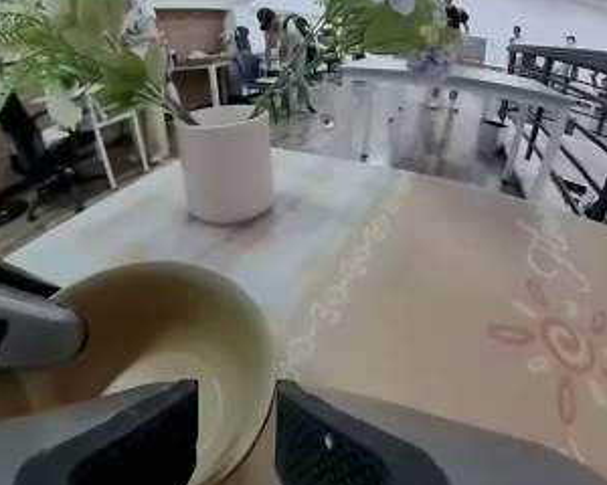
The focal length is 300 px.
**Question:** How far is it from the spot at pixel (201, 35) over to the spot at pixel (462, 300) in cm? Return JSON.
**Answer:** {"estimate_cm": 384.5}

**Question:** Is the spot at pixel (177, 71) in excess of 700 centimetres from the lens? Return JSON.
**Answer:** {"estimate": false}

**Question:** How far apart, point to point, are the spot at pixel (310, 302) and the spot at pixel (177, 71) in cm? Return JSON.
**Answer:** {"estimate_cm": 345.5}

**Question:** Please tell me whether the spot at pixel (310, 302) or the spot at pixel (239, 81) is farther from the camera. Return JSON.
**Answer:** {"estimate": "spot at pixel (239, 81)"}

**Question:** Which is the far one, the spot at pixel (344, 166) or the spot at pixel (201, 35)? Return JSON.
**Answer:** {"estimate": "spot at pixel (201, 35)"}

